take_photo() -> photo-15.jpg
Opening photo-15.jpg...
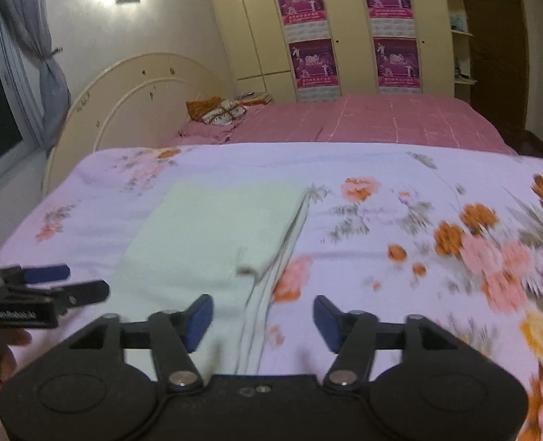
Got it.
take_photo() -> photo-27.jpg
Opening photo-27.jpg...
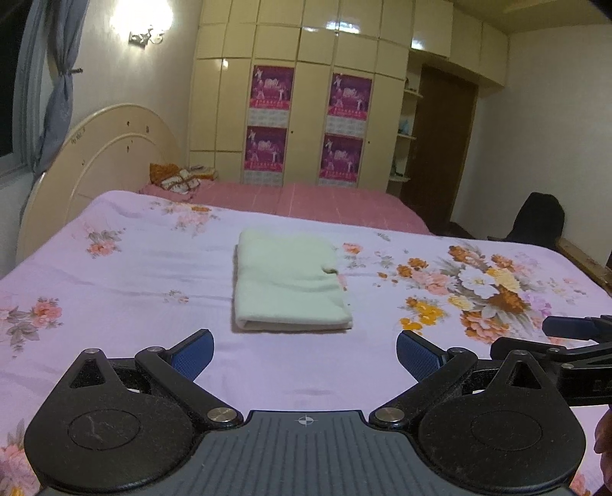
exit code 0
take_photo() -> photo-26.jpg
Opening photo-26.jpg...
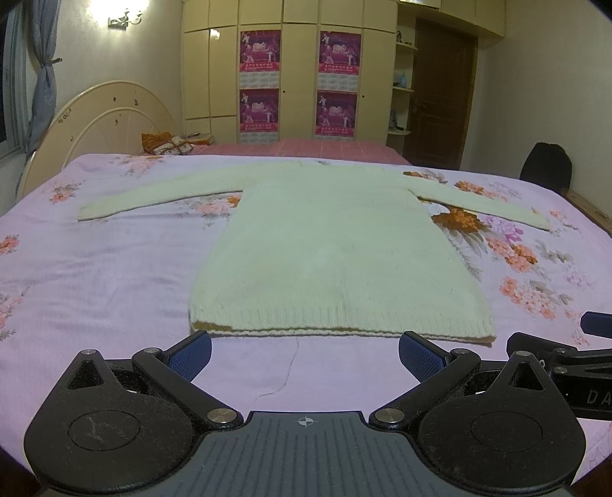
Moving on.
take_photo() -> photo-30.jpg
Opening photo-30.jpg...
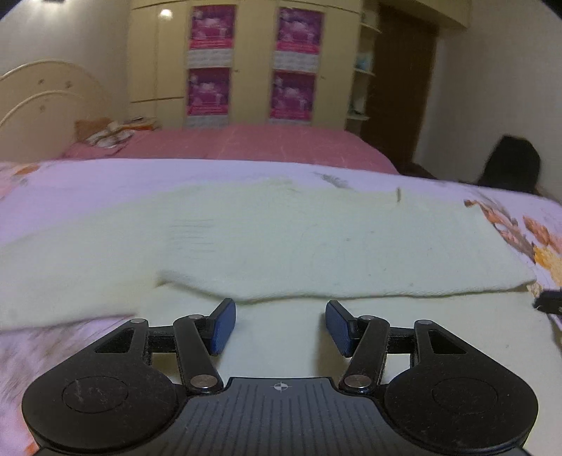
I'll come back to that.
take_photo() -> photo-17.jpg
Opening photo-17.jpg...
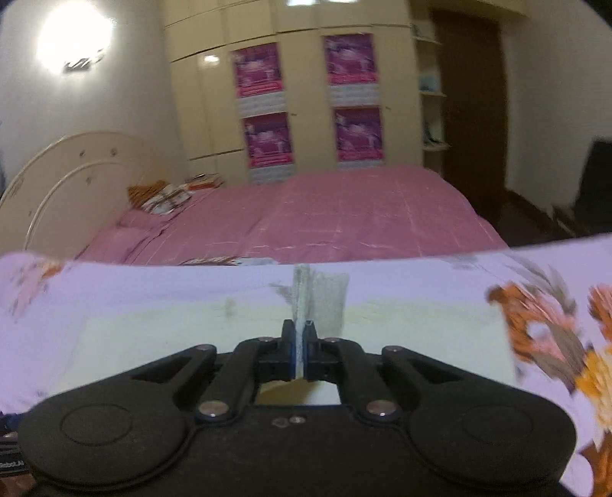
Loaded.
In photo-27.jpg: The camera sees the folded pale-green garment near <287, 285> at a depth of 0.50m.
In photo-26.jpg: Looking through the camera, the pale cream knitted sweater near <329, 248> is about 0.47m away.
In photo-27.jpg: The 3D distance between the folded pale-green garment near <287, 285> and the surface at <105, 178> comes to 1.40m.
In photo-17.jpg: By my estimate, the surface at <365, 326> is 0.26m from the camera.
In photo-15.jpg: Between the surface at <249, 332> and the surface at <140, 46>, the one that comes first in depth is the surface at <249, 332>.
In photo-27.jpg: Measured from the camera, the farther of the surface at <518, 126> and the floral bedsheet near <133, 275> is the surface at <518, 126>.
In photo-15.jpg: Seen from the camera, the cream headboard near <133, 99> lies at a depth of 1.31m.
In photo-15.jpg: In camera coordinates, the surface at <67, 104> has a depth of 0.90m.
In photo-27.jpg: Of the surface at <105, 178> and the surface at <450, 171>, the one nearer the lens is the surface at <105, 178>.
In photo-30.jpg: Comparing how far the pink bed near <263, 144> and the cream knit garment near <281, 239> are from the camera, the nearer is the cream knit garment.
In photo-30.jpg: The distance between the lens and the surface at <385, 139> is 2.99m.
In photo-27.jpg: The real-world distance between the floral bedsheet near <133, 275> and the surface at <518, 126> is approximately 3.67m.
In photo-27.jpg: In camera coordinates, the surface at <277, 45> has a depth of 2.10m.
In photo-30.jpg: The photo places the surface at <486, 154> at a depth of 1.98m.
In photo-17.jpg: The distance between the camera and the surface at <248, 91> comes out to 2.03m.
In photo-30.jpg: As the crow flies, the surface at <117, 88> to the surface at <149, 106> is 0.40m.
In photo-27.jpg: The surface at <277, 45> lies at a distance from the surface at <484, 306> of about 2.75m.
